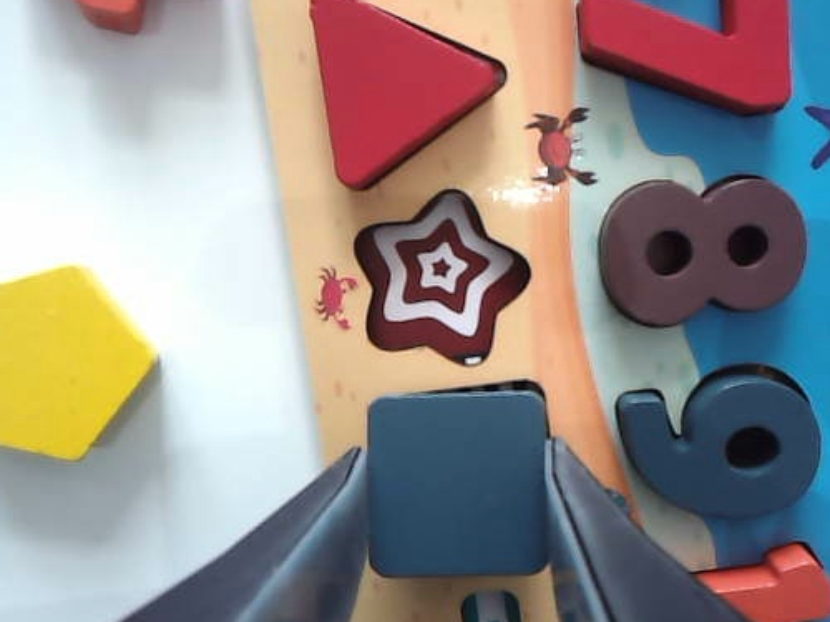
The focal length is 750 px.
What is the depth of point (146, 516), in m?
0.15
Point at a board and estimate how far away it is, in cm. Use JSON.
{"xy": [543, 238], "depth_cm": 14.8}
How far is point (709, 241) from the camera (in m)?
0.14
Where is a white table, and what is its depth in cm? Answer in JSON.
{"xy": [143, 184], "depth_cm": 14.4}
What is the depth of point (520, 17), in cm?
14.2
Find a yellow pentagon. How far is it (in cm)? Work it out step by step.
Pixel: (52, 359)
Edges: (58, 267), (58, 458)
Span in the image = 458 - 267 = 191 px
Actual span ≈ 3.3 cm
Distance = focal length * actual span / span in the image = 750 * 3.3 / 191 = 13.0 cm
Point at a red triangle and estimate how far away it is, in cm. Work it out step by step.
Pixel: (390, 80)
Edges: (343, 183), (413, 23)
Span in the image = sqrt((413 - 343)^2 + (183 - 23)^2) = 175 px
Actual span ≈ 3.1 cm
Distance = focal length * actual span / span in the image = 750 * 3.1 / 175 = 13.3 cm
